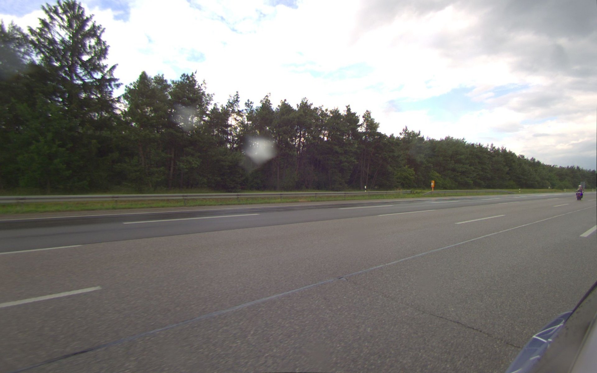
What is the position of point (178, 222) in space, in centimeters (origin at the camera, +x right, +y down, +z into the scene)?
(-428, 138, 1136)

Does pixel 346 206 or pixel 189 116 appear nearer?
pixel 346 206

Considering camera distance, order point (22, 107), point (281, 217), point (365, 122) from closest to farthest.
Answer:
point (281, 217) < point (22, 107) < point (365, 122)

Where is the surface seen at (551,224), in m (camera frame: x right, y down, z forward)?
(9.75, 1.51, 11.72)

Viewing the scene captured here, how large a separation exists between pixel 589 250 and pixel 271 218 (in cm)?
953

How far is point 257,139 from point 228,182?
7.62 meters

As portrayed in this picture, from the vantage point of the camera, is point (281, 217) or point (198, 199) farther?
point (198, 199)

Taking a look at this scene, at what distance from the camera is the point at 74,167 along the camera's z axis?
24.4 metres

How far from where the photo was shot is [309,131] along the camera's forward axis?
41.4 meters

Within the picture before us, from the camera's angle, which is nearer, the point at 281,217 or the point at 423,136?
the point at 281,217

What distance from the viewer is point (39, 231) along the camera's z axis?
9152 mm

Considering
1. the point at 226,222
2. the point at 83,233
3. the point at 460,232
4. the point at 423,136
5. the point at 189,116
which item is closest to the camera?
the point at 83,233

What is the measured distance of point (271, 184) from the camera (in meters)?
40.0

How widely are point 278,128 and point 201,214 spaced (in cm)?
2585

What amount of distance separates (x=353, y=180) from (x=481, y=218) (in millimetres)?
46549

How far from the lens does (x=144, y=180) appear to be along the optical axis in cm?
2714

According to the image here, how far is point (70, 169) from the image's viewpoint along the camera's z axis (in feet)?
82.2

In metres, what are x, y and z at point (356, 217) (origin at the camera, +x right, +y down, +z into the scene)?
(2.71, 1.46, 13.51)

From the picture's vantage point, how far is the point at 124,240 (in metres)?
7.87

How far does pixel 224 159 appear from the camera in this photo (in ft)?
108

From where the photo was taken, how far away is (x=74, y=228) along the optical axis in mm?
9764

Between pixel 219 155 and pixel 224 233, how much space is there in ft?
78.7

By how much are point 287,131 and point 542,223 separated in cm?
3034
